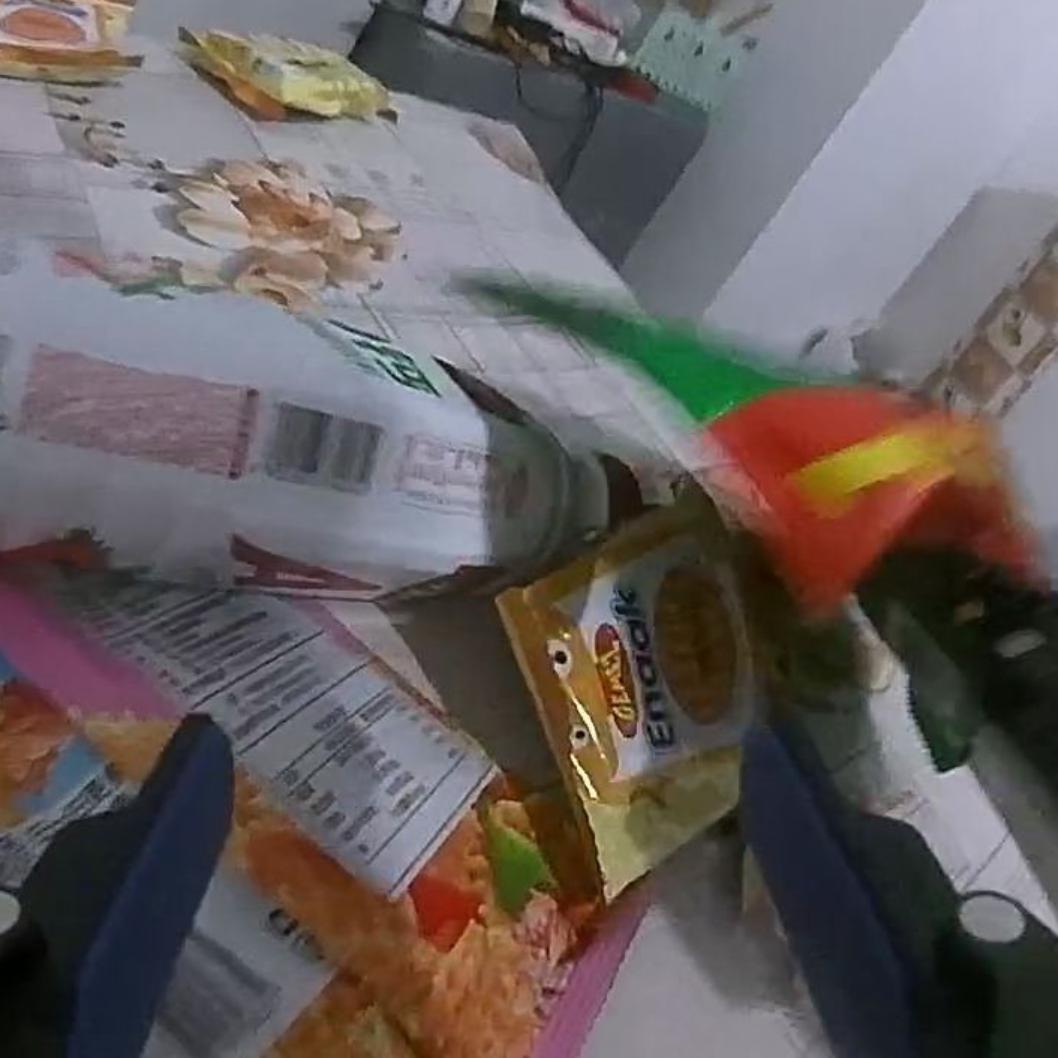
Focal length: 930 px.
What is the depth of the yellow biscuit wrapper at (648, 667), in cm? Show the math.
Physical size ≈ 7.6 cm
Opposite edges: (603, 542), (706, 828)
Size in pixels = √((706 − 603)² + (828 − 542)²) = 304 px
Distance = focal length × physical size ÷ size in pixels = 930 × 7.6 ÷ 304 = 23.2 cm
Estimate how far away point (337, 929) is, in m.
0.14
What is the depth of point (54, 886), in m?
0.08
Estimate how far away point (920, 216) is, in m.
1.58
